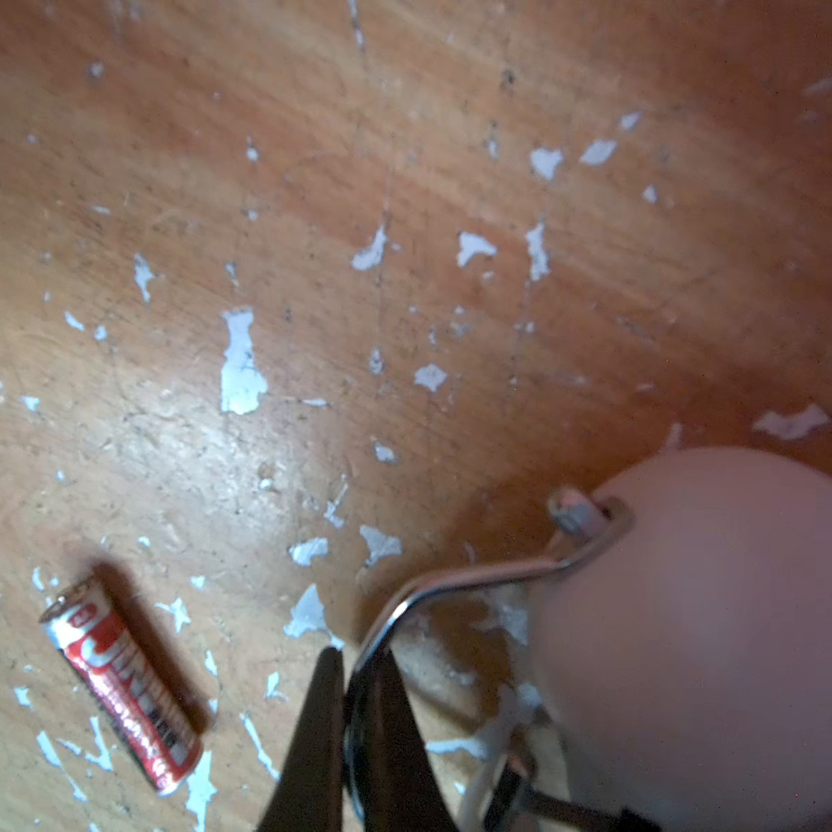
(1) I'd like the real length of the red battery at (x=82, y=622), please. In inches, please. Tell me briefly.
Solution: Somewhere around 1.9 inches.
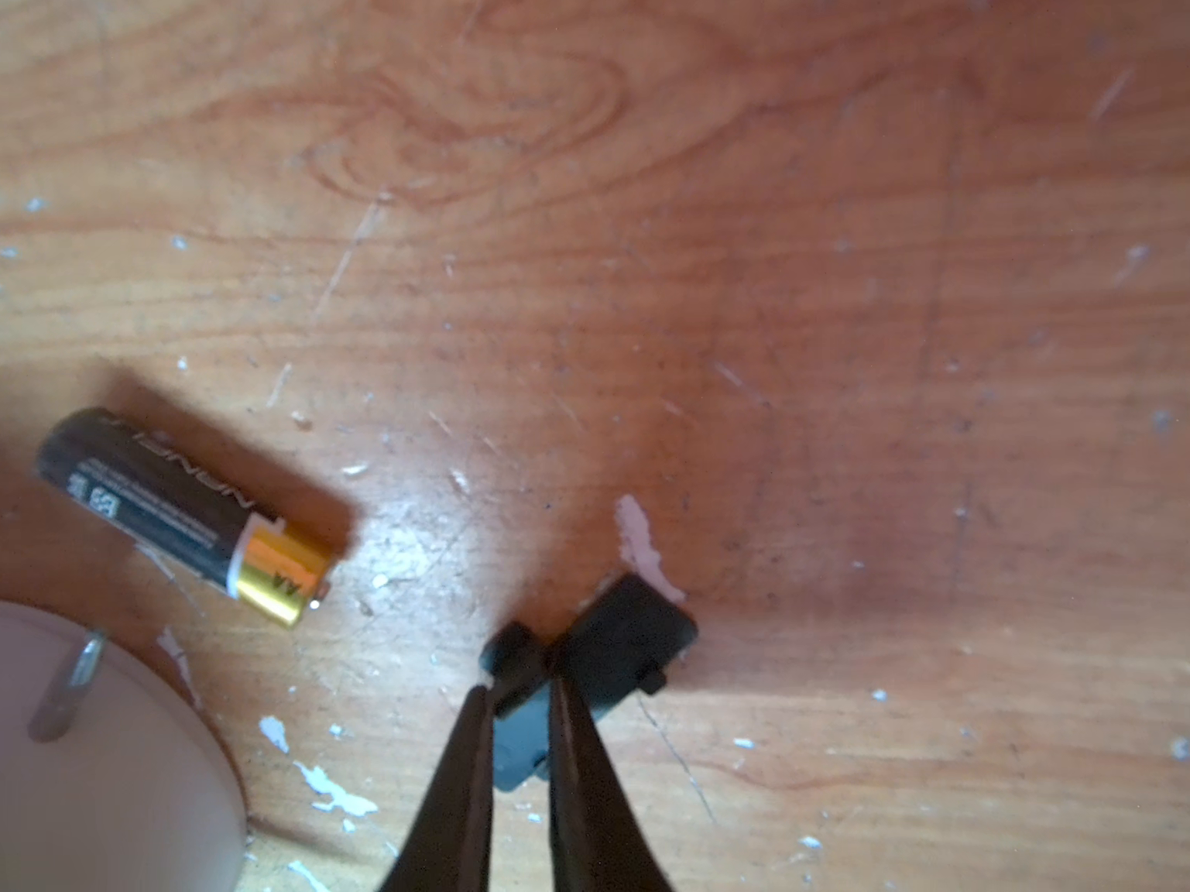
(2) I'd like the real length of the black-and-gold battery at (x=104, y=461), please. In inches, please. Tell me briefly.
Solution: Somewhere around 2.0 inches.
